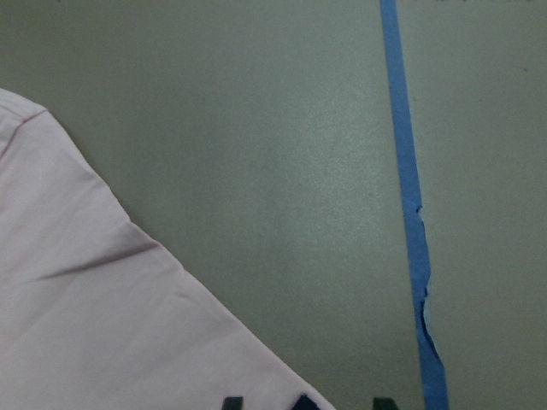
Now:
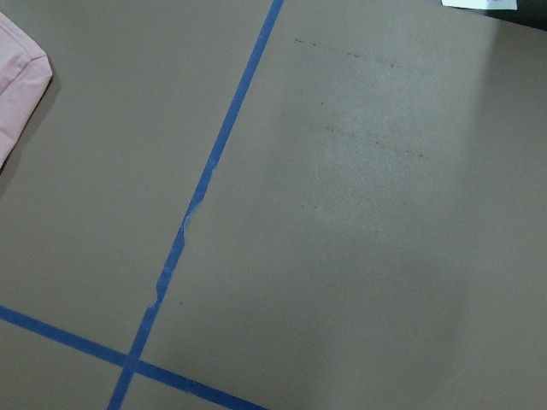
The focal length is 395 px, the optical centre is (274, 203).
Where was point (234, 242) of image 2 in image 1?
[527, 332]
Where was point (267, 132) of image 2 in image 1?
[469, 131]
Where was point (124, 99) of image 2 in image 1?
[209, 144]
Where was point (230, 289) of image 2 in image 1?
out of view
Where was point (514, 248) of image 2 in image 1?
out of view
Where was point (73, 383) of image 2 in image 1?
out of view
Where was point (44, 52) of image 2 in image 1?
[43, 106]
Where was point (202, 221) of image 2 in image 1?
[448, 312]
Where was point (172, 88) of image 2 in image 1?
[282, 107]
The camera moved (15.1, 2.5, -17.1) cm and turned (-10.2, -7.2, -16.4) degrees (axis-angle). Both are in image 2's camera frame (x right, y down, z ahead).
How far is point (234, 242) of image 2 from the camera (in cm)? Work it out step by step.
In image 1: (527, 332)
Lens distortion: small
With the camera's turn undone = (527, 332) rotated by (10.2, 7.2, 16.4) degrees = (545, 340)
Disparity in x = 545 − 234 = 311 px
Pixels from centre = 545 − 274 = 271 px
Depth = (focal length × move right − pixels from centre × move ahead) ÷ disparity = (395 × 15.1 − 271 × (-17.1)) ÷ 311 = (5964.5 − (-4634.1)) ÷ 311 = 10598.6 ÷ 311 = 34.1 cm
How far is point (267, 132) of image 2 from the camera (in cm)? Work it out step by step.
In image 1: (469, 131)
Lens distortion: small
With the camera's turn undone = (469, 131) rotated by (10.2, 7.2, 16.4) degrees = (569, 121)
Disparity in x = 569 − 267 = 302 px
Pixels from centre = 569 − 274 = 295 px
Depth = (focal length × move right − pixels from centre × move ahead) ÷ disparity = (395 × 15.1 − 295 × (-17.1)) ÷ 302 = (5964.5 − (-5044.5)) ÷ 302 = 11009 ÷ 302 = 36.5 cm
